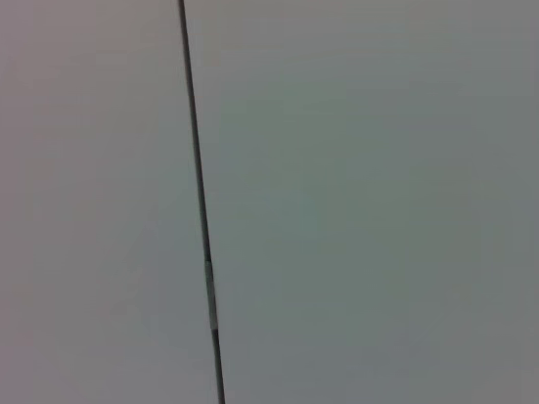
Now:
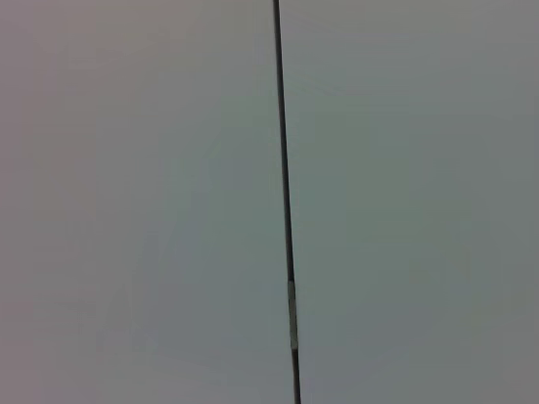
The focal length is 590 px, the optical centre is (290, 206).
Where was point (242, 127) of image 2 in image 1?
[149, 106]
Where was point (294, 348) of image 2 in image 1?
[214, 328]
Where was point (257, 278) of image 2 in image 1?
[173, 260]
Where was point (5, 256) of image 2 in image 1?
out of view
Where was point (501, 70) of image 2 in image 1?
[407, 42]
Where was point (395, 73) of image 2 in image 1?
[303, 47]
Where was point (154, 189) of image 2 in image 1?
[60, 173]
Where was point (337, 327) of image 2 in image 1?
[257, 305]
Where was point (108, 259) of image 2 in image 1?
[15, 249]
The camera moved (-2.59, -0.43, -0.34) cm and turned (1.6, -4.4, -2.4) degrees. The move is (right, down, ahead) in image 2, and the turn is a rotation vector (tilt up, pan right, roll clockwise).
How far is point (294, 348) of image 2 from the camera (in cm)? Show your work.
Same point in image 1: (214, 328)
Lens distortion: small
With the camera's turn undone = (214, 328) rotated by (-1.6, 4.4, 2.4) degrees = (254, 342)
Disparity in x = 254 - 294 = -40 px
Pixels from centre = 254 - 290 = -36 px
Depth = (focal length * move right - pixels from centre * move ahead) / disparity = (590 * (-2.59) - (-36) * (-0.34)) / (-40) = (-1528.1 - 12.24) / (-40) = -1540.34 / (-40) = 38.5 cm
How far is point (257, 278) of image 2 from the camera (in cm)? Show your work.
Same point in image 1: (173, 260)
Lens distortion: small
With the camera's turn undone = (173, 260) rotated by (-1.6, 4.4, 2.4) degrees = (217, 272)
Disparity in x = 217 - 257 = -40 px
Pixels from centre = 217 - 290 = -73 px
Depth = (focal length * move right - pixels from centre * move ahead) / disparity = (590 * (-2.59) - (-73) * (-0.34)) / (-40) = (-1528.1 - 24.82) / (-40) = -1552.92 / (-40) = 38.8 cm
